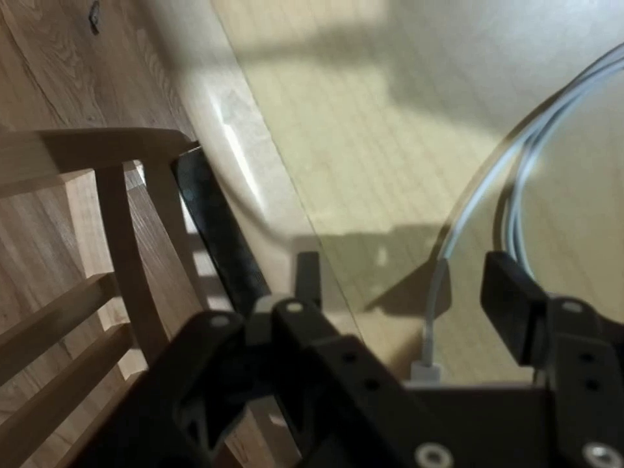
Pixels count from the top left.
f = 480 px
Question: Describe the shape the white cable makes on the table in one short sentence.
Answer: The white cable bends in a long, smooth curve.

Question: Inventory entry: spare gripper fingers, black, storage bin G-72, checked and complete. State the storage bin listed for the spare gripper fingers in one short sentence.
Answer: The spare gripper fingers are in storage bin G-72.

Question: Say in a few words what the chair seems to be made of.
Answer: Light brown wood

Question: Taking 0.4 meters as the threshold, is the spot at pixel (x=299, y=216) beyond it from the camera?
Answer: no

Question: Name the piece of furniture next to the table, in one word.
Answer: Chair

